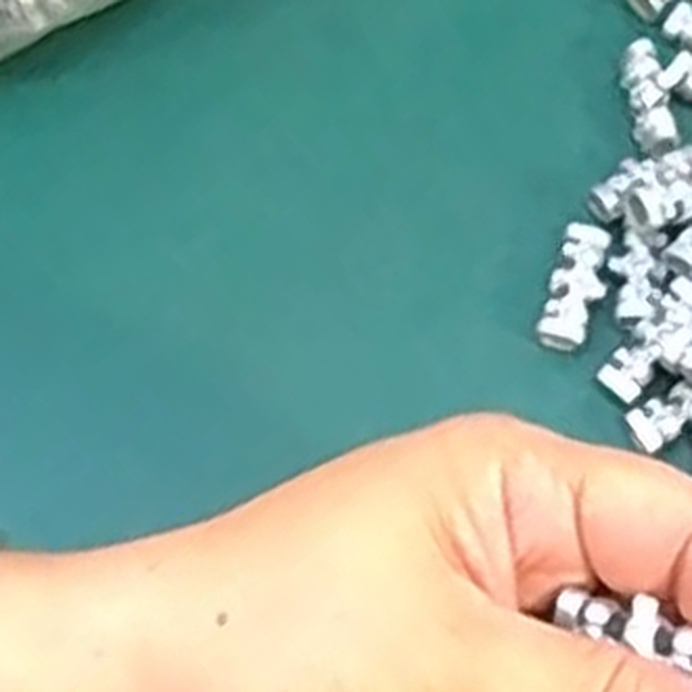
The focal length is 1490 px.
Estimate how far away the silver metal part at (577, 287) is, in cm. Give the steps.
Opposite edges: (595, 225), (558, 351)
Physical span: about 3.0 cm
Span in the image = sqrt((595 - 558)^2 + (351 - 225)^2) = 131 px
Depth = focal length * physical span / span in the image = 1490 * 3.0 / 131 = 34.1 cm
